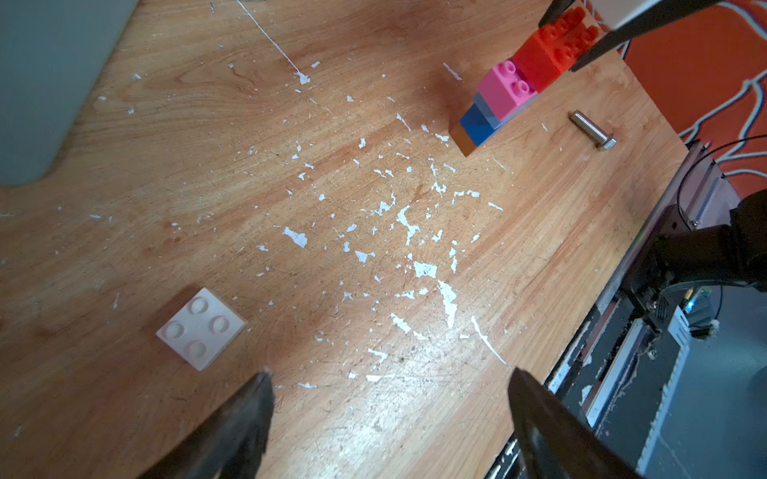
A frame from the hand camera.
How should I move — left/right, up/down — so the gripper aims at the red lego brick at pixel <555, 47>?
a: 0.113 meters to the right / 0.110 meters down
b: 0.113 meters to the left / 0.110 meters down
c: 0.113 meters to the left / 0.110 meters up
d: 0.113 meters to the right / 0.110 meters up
d
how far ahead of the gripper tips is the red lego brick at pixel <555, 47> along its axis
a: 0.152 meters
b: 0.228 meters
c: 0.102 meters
a
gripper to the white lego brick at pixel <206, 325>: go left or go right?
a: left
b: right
a
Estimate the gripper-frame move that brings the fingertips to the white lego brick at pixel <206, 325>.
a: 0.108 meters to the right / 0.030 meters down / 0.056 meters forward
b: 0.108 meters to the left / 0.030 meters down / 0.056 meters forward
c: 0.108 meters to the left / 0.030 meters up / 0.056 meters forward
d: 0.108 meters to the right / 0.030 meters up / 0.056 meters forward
b
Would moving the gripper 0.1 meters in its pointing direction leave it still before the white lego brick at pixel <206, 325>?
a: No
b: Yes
a
